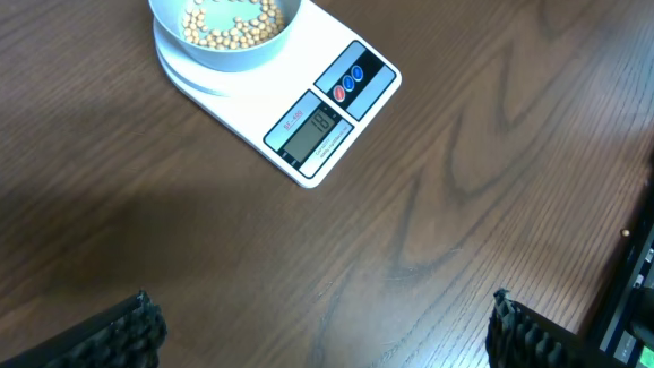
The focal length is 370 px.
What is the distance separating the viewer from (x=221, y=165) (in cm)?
33.3

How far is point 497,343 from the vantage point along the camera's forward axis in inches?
3.87

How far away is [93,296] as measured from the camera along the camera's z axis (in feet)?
0.950

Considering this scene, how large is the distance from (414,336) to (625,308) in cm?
19.5

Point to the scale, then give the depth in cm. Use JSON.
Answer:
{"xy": [306, 57], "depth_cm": 34.9}

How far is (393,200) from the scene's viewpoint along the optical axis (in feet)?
1.122

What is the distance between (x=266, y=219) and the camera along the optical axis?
323mm

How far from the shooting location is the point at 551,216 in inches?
14.05

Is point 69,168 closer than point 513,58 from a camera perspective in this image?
Yes

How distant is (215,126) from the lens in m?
0.343

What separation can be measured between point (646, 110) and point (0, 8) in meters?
0.680

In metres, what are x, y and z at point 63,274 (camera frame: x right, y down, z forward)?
(-0.211, 0.073, 0.292)

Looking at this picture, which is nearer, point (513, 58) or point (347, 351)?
point (347, 351)

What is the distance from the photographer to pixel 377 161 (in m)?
0.352

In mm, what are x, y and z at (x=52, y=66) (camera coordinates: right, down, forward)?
(-257, -110, 343)

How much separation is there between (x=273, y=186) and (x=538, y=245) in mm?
256

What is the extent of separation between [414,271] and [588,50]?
0.339 meters

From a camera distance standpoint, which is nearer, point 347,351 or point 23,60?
point 347,351
